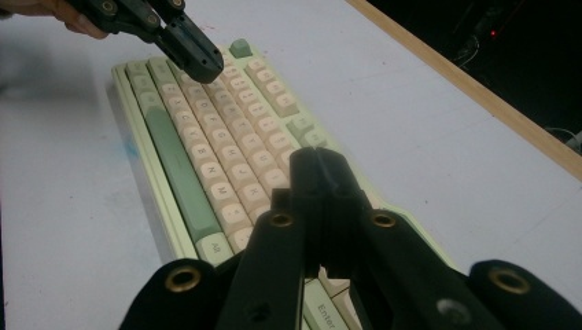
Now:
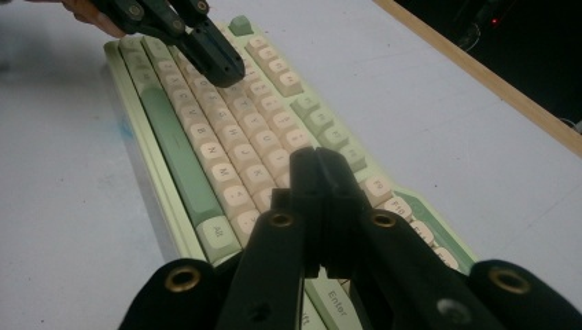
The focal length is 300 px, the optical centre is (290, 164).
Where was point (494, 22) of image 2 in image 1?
[493, 34]
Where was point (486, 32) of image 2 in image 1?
[485, 43]
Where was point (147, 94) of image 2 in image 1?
[151, 115]
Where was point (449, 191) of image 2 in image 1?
[439, 207]
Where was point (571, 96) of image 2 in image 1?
[570, 107]
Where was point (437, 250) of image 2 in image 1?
hidden
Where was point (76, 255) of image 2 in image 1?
[83, 269]
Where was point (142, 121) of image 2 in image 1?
[146, 142]
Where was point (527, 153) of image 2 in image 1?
[517, 169]
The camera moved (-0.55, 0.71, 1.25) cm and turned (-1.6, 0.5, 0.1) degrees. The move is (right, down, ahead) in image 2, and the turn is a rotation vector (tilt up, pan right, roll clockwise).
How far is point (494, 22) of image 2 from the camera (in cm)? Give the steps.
Same point in image 1: (493, 34)
Lens distortion: small
Corrected for the turn = (493, 34) rotated by (1.6, -0.5, -0.1) degrees = (491, 24)
Parallax in x = 491 - 494 = -3 px, too small to triangulate
Estimated depth ≈ 166.0 cm
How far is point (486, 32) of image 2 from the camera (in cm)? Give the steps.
Same point in image 1: (485, 43)
Lens distortion: small
Corrected for the turn = (485, 43) rotated by (1.6, -0.5, -0.1) degrees = (483, 34)
Parallax in x = 483 - 486 = -3 px, too small to triangulate
Estimated depth ≈ 169.9 cm
